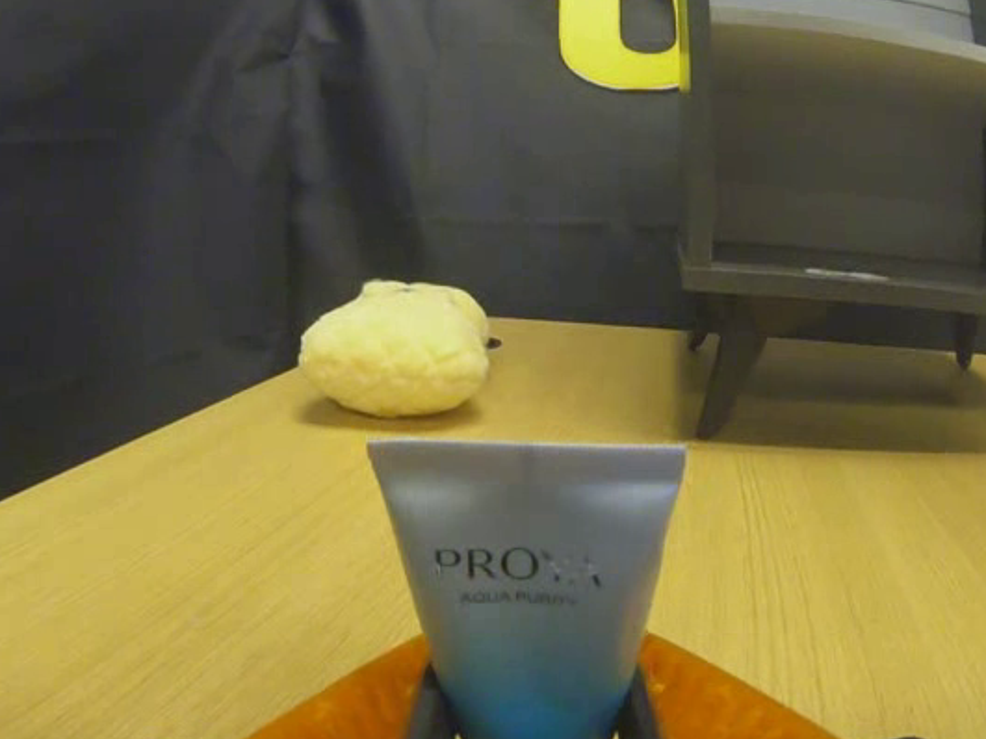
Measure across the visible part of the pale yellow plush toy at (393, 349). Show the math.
Real span ≈ 13.4 cm
Opposite edges: (301, 343), (490, 357)
Span in pixels = sqrt((490 - 301)^2 + (357 - 343)^2) = 190 px
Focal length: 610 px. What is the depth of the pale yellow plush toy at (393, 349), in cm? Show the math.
Distance from the camera = focal length * real span / span in pixels = 610 * 13.4 / 190 = 43.0 cm
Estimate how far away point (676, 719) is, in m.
0.10
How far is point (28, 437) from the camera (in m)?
0.56
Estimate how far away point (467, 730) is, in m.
0.11
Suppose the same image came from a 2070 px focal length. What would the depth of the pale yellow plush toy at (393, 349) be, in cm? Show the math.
Distance from the camera = focal length * real span / span in pixels = 2070 * 13.4 / 190 = 146.0 cm
